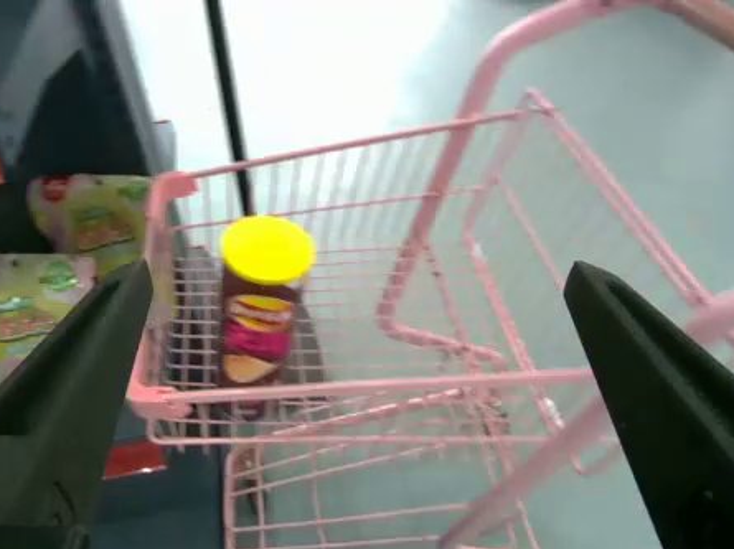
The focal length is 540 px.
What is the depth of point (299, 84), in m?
2.268
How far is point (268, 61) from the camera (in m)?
2.381
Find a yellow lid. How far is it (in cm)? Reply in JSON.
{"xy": [268, 246], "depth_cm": 40.3}
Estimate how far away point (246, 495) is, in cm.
101.2
